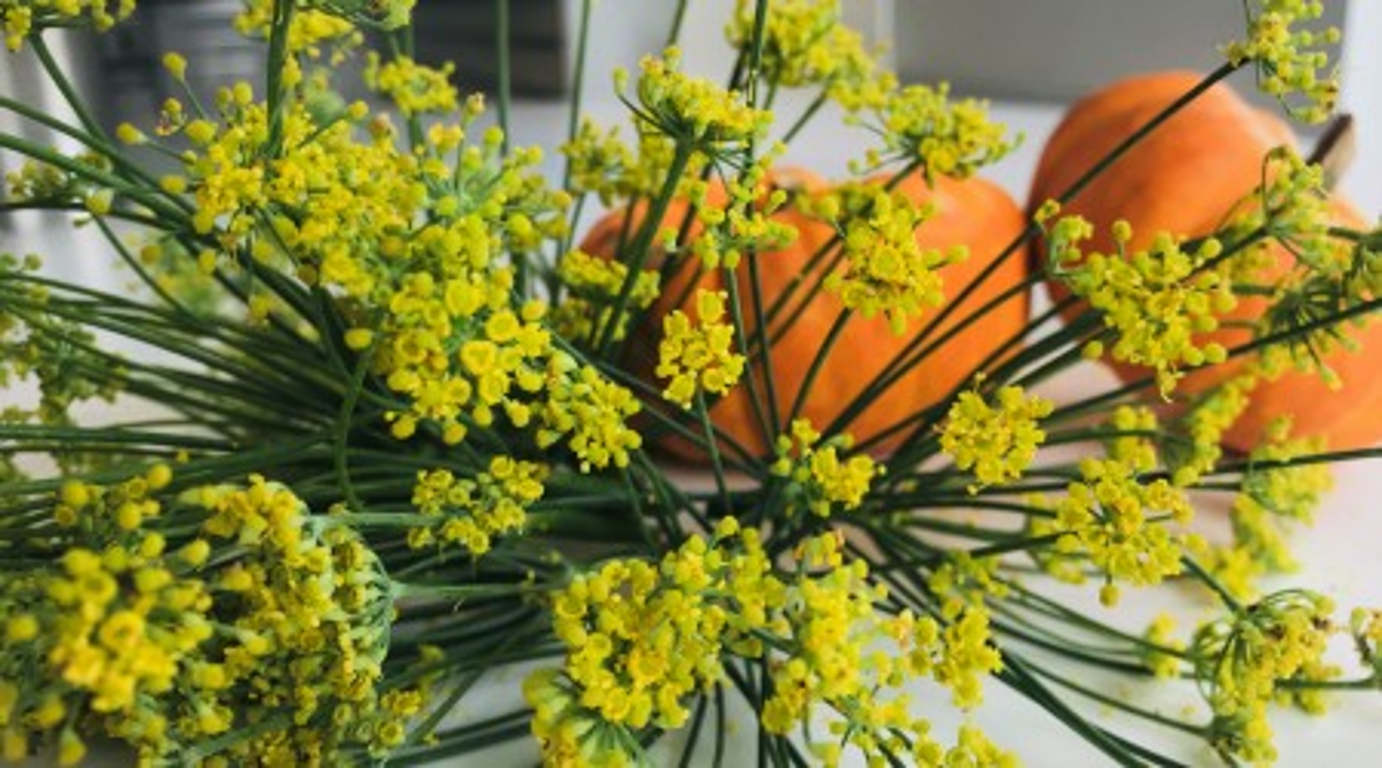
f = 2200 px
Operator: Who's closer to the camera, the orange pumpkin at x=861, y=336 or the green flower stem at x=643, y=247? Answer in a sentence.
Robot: The green flower stem is the nearer one.
